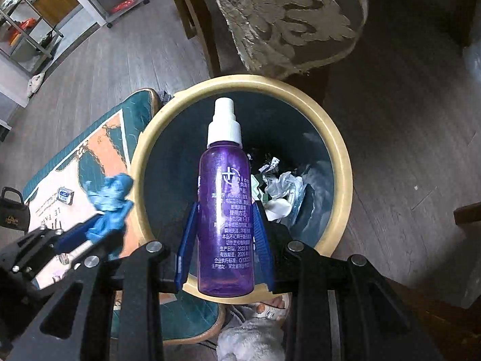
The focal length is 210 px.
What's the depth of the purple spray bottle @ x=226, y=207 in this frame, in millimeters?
approximately 107 mm

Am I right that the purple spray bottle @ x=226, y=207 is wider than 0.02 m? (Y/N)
Y

